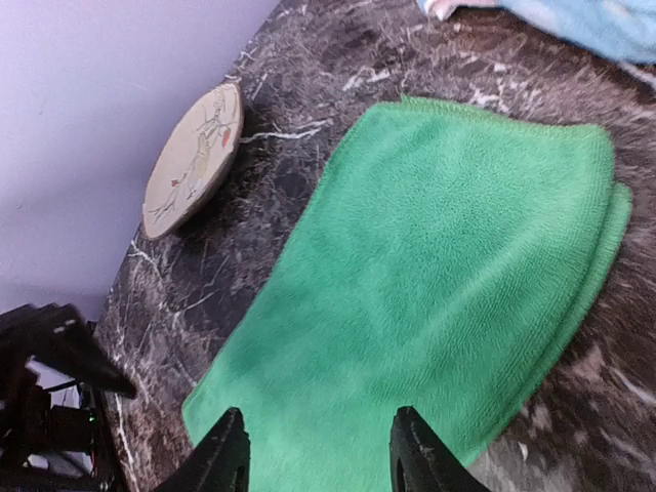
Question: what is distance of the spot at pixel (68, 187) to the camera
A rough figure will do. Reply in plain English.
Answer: It's 17 inches away.

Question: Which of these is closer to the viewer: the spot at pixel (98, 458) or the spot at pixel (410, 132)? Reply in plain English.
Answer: Looks like the spot at pixel (410, 132).

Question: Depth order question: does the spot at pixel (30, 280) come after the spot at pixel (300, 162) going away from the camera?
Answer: Yes.

